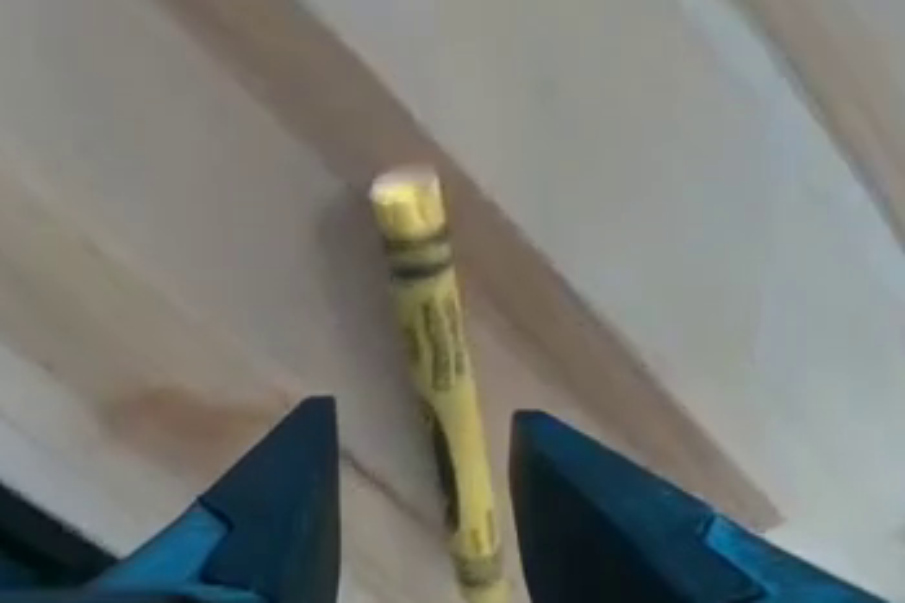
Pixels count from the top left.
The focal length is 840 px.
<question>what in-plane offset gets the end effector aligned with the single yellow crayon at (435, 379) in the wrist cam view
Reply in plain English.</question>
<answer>About 0.1 centimetres left and 0.3 centimetres up.</answer>
